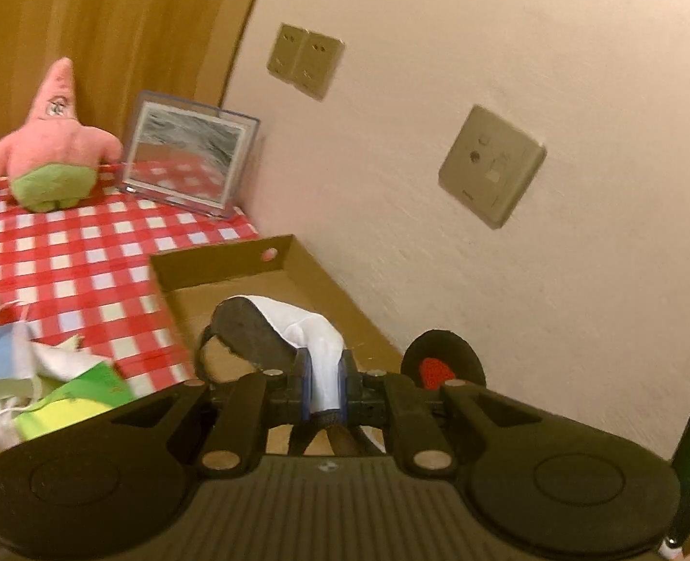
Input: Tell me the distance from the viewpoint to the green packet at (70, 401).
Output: 20 centimetres.
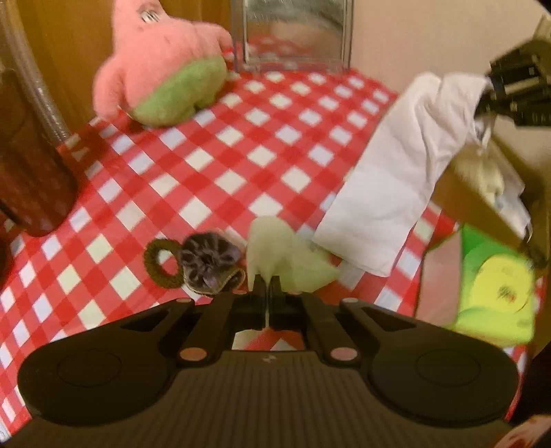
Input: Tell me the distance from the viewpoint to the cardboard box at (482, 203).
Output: 23 centimetres.
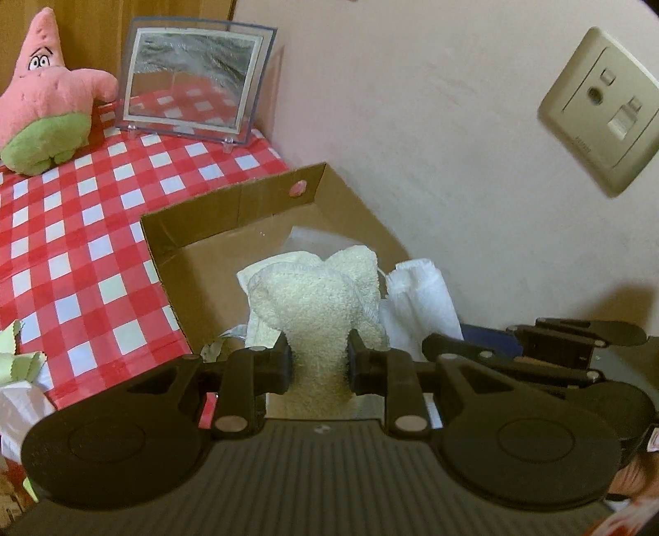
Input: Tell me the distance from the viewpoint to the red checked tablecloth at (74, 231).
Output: 26 centimetres.
